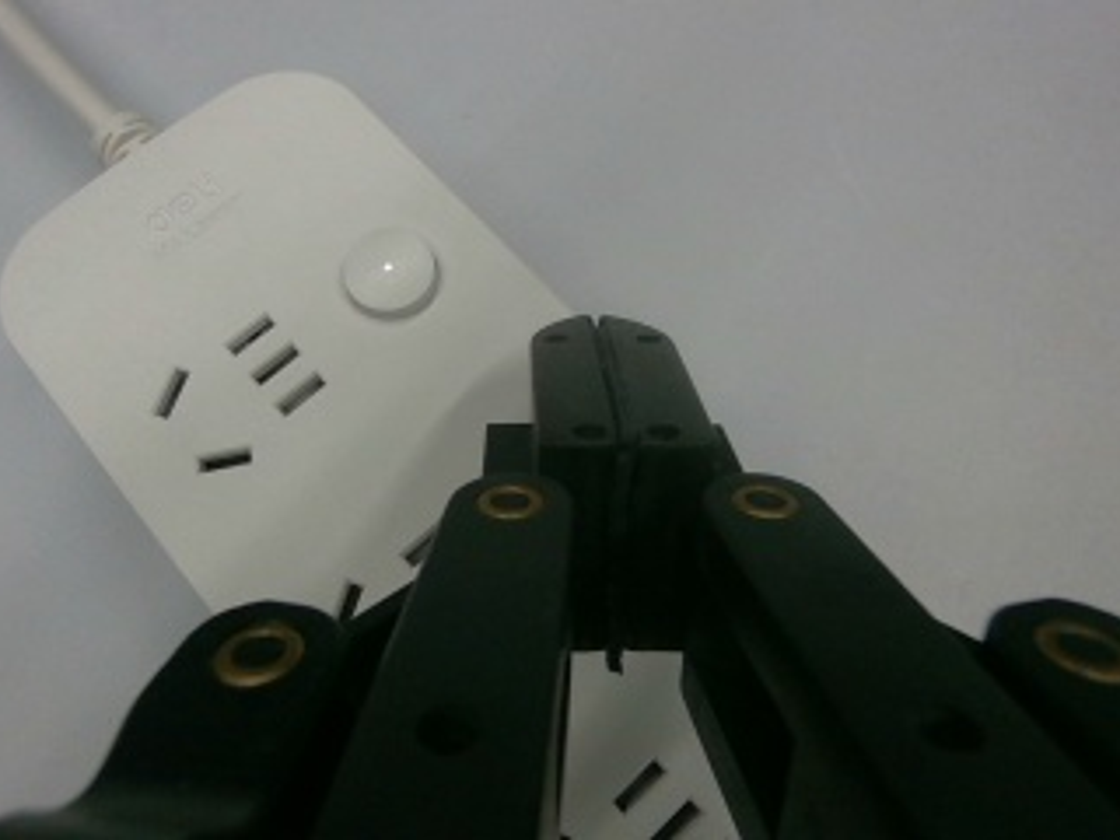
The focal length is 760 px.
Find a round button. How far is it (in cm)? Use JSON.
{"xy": [390, 274], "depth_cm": 11.5}
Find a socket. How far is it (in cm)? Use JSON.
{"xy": [232, 379], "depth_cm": 11.2}
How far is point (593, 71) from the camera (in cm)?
16.5
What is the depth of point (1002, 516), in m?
0.138
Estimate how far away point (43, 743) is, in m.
0.126
